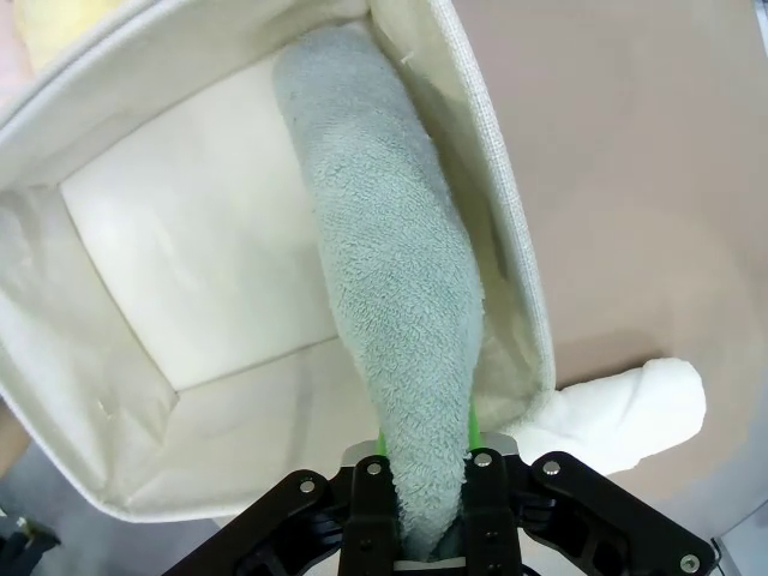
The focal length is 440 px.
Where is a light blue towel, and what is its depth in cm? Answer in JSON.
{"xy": [396, 251], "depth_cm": 12.2}
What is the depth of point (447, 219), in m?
0.13
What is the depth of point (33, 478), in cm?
136.9
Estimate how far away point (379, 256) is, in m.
0.12
